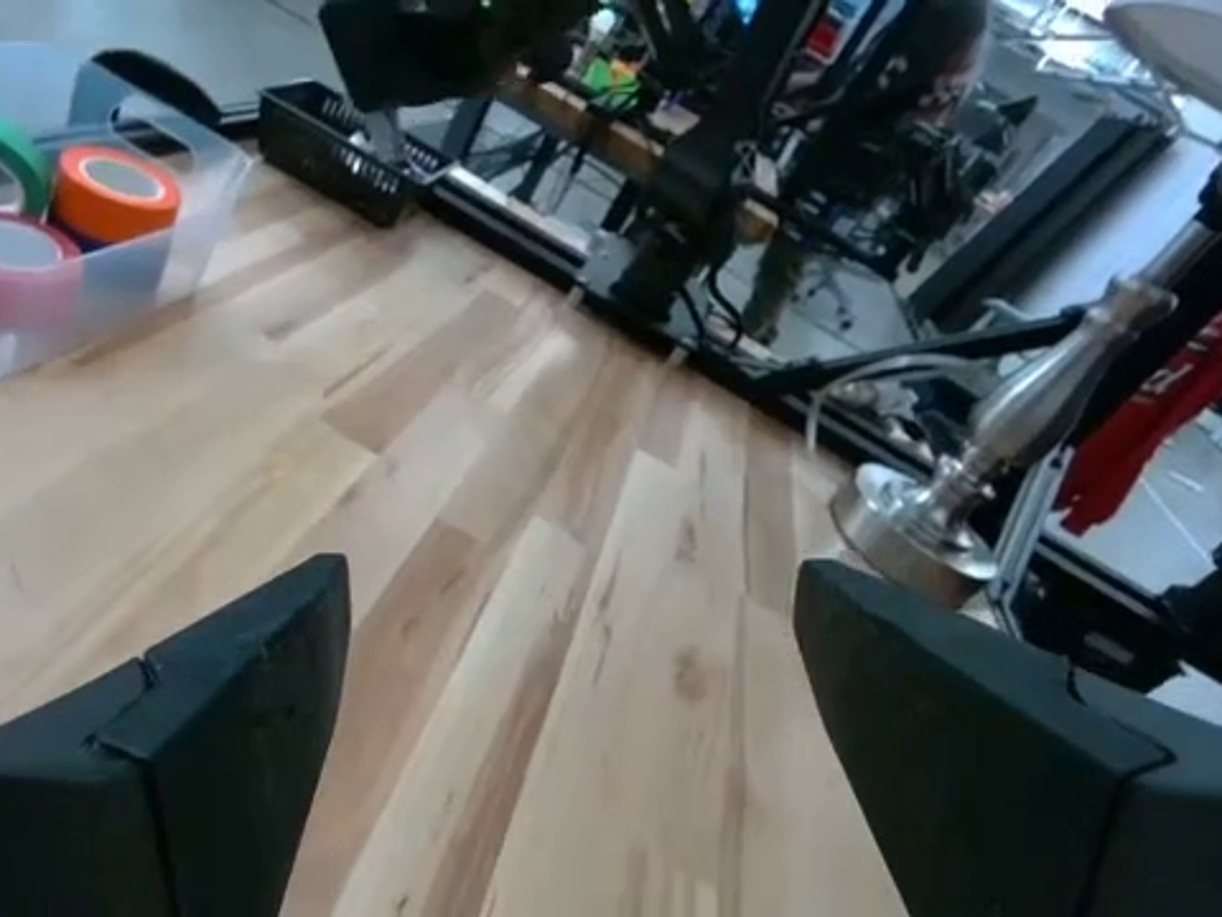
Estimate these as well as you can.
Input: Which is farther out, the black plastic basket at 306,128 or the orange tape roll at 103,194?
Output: black plastic basket
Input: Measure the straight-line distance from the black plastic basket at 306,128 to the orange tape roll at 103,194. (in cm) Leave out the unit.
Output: 28.6
